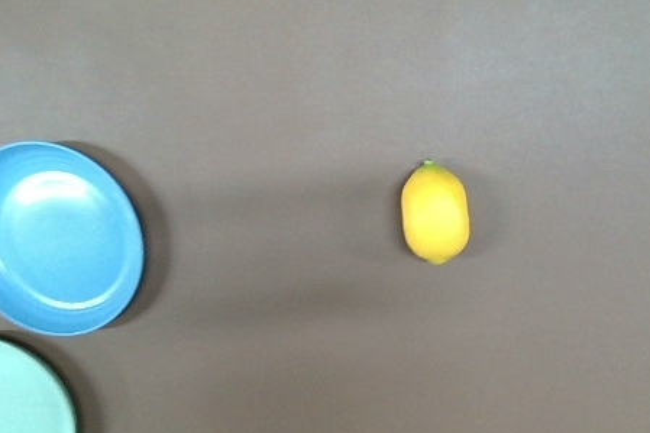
Input: Set the gripper width for the lemon: how wide is it?
[a] 0.054 meters
[b] 0.025 meters
Output: [a]
Input: How much length does the lemon have?
[a] 0.092 meters
[b] 0.059 meters
Output: [a]
Input: The blue plate located at 47,233 is how far from the camera?
[a] 0.120 meters
[b] 0.569 meters
[c] 0.261 meters
[d] 1.241 meters
Output: [b]
